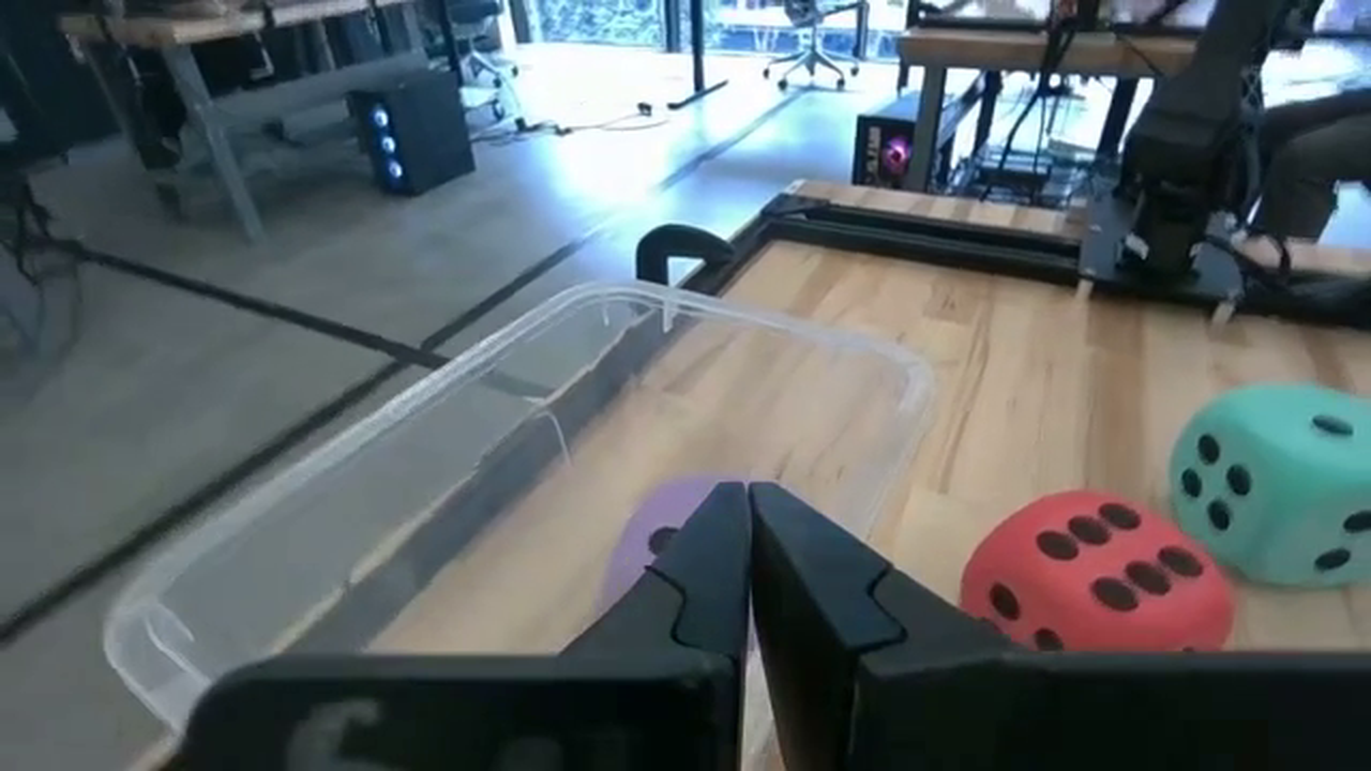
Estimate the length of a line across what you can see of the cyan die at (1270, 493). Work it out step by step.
Physical size ≈ 10.5 cm
Edges: (1270, 384), (1270, 581)
Size in the image = 581 - 384 = 197 px
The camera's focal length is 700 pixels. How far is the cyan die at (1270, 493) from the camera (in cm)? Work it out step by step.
Depth = focal length × physical size / size in the image = 700 × 10.5 / 197 = 37.3 cm
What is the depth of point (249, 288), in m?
2.742
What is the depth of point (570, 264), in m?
2.788
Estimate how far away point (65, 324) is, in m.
2.544
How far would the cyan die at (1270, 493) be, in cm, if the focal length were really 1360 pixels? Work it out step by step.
Depth = focal length × physical size / size in the image = 1360 × 10.5 / 197 = 72.5 cm
